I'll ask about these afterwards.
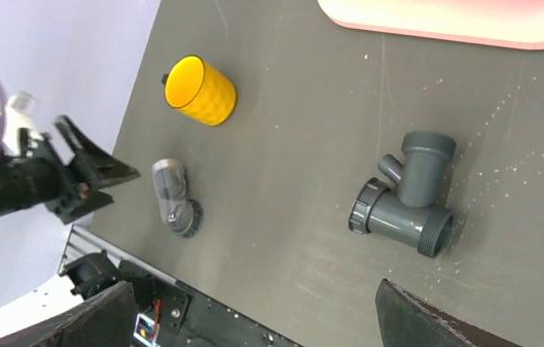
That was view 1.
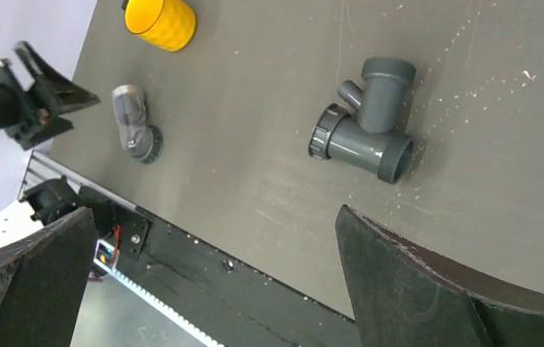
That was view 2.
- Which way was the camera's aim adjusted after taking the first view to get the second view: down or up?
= down
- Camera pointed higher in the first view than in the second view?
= yes
